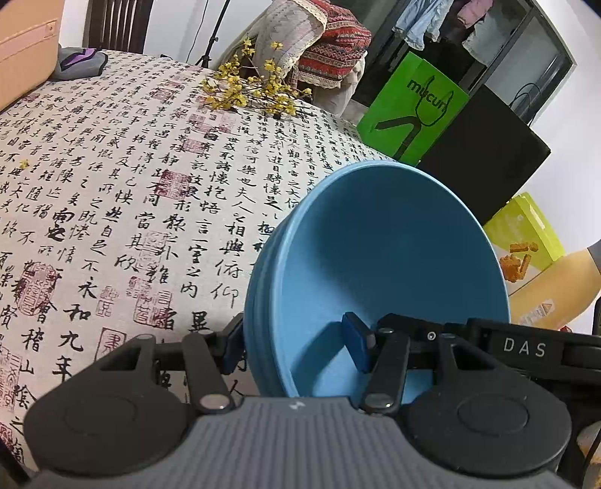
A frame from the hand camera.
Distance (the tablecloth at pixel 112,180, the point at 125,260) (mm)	116
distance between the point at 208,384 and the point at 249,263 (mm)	239
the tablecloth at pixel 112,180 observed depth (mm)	279
